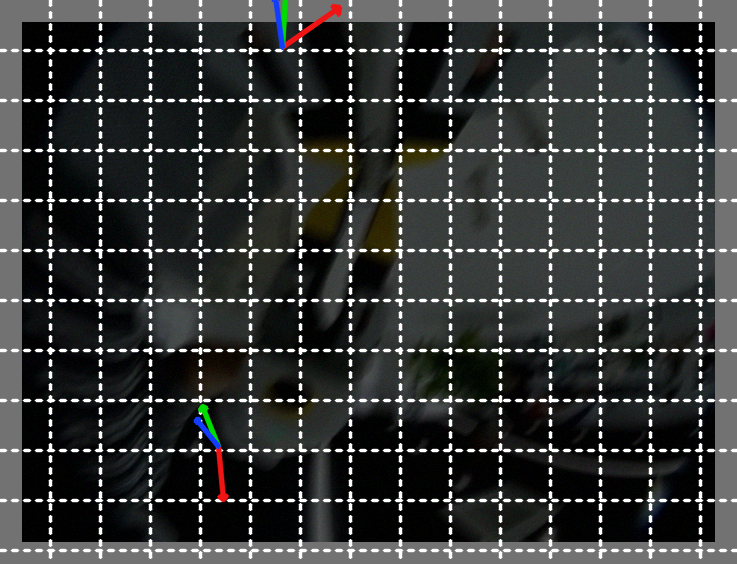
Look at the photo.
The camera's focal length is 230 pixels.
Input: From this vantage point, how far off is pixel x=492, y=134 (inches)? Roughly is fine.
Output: 6 in
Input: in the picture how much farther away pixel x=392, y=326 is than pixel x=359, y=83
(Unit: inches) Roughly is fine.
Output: 45 in
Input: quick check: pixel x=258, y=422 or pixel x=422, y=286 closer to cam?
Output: pixel x=258, y=422
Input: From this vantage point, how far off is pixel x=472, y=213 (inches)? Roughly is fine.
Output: 10 in
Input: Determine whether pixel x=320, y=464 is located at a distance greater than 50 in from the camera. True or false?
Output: true
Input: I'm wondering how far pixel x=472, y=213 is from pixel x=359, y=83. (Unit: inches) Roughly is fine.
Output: 8 in
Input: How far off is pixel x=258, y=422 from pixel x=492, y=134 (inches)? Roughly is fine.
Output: 10 in
